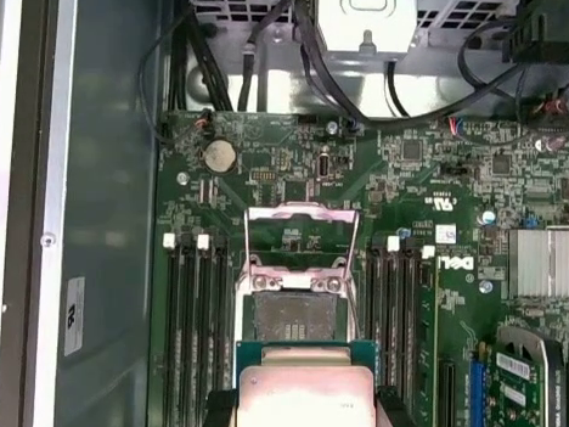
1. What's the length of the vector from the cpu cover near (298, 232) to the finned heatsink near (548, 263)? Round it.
16 centimetres
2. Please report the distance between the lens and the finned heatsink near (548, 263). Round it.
30 centimetres
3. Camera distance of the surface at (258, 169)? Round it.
31 centimetres
